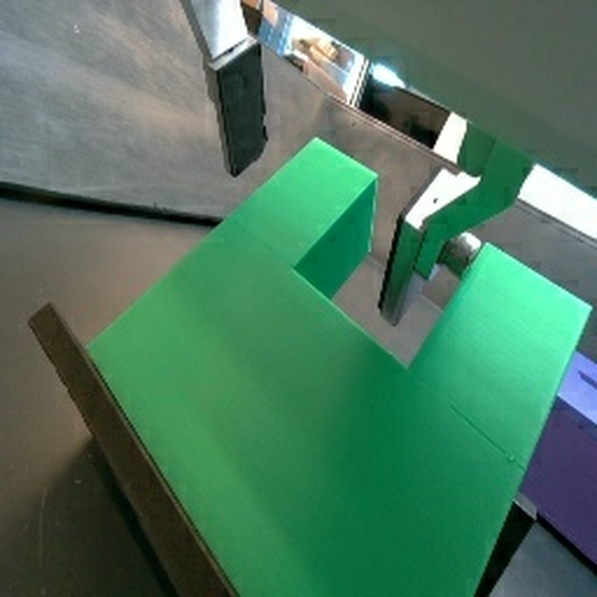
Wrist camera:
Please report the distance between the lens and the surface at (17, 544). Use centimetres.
8.9 centimeters

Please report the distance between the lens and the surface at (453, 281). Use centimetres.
50.8 centimeters

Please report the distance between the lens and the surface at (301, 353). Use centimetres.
10.2 centimeters

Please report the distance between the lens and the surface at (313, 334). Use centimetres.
10.5 centimeters

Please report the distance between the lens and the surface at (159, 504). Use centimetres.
6.9 centimeters

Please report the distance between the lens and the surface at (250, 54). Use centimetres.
13.0 centimeters

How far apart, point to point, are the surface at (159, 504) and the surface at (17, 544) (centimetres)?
4.9 centimeters

